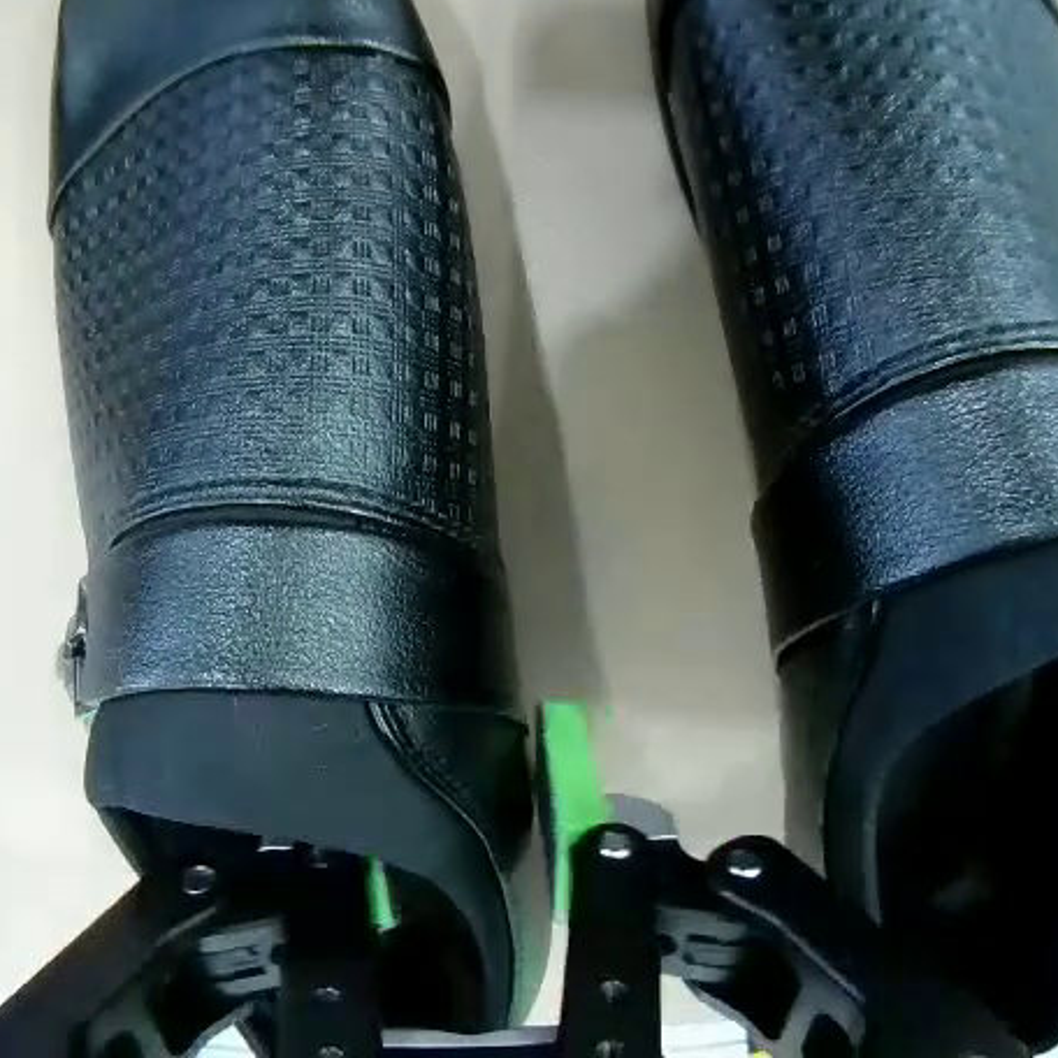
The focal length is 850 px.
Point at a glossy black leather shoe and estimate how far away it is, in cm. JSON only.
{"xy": [295, 669], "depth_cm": 10.3}
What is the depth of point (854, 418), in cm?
10.0
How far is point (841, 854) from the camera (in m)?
0.097
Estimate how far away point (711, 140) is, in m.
0.119
